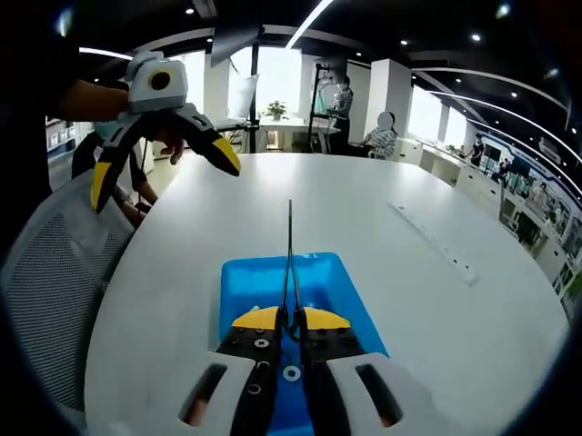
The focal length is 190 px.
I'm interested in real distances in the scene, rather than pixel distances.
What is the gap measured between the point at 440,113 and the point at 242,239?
615.8 centimetres

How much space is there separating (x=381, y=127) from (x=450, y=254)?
2.416 m

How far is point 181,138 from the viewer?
0.193 metres

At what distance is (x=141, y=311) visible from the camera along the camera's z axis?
0.161m

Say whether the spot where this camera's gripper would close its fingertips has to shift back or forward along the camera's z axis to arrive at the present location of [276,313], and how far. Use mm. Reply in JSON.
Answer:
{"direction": "back", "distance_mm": 30}

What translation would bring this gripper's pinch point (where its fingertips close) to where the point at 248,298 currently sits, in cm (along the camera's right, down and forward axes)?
(-5.3, 2.3, 7.6)

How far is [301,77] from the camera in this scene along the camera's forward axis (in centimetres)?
325.0

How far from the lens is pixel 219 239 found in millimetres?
291

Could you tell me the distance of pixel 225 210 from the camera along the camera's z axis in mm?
368

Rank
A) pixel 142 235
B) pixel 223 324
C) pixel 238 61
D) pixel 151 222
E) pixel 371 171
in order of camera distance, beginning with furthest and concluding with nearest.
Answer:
1. pixel 238 61
2. pixel 371 171
3. pixel 151 222
4. pixel 142 235
5. pixel 223 324

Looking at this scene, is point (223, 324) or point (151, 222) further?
point (151, 222)

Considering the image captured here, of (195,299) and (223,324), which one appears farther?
(195,299)

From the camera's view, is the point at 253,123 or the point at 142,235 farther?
the point at 253,123

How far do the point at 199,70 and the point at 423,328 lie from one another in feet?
16.658

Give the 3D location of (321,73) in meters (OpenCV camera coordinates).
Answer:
(0.305, -1.554, 1.534)

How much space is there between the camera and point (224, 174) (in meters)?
0.533

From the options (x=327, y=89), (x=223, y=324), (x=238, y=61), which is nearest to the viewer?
(x=223, y=324)

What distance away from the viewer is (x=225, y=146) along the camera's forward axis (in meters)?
0.189

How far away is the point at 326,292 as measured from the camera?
208mm

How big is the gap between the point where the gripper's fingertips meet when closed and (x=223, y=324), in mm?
61

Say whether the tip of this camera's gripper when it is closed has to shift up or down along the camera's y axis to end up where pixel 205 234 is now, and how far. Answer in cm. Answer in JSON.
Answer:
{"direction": "up", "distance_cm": 4.2}

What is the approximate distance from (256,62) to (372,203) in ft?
3.025

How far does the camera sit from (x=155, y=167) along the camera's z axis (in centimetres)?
297.1

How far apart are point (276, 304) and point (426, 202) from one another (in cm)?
54.9

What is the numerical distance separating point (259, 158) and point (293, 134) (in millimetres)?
2306

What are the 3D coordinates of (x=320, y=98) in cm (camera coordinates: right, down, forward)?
(28.8, -125.7, 163.8)

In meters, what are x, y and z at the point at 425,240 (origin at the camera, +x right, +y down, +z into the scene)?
(0.271, 0.036, 0.324)
